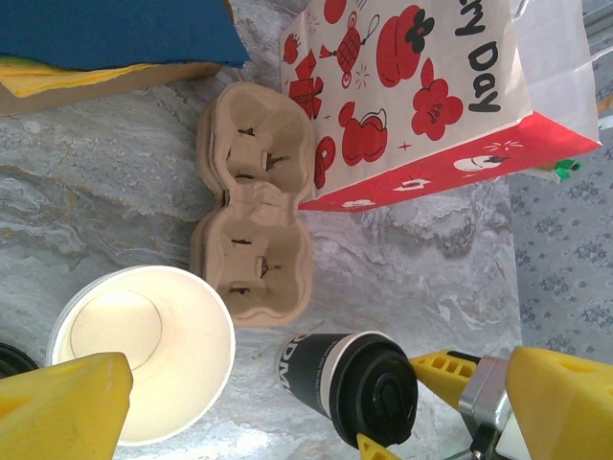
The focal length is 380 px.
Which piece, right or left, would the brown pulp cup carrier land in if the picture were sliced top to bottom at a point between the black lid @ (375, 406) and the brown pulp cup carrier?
Left.
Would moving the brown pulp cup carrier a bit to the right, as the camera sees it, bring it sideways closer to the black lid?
Yes.
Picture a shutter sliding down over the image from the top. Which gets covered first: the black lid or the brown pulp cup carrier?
The brown pulp cup carrier.
